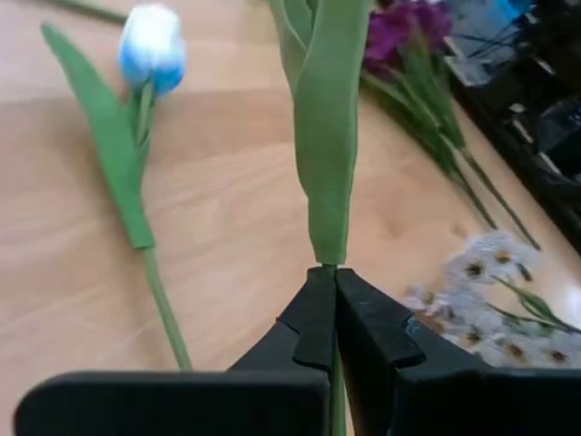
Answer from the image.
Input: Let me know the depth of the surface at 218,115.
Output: 24.5cm.
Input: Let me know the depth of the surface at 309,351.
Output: 6.2cm.
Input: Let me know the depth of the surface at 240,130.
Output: 24.9cm.
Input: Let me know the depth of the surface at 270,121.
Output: 27.1cm.
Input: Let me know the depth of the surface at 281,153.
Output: 25.9cm.
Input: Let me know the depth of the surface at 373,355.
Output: 6.4cm.
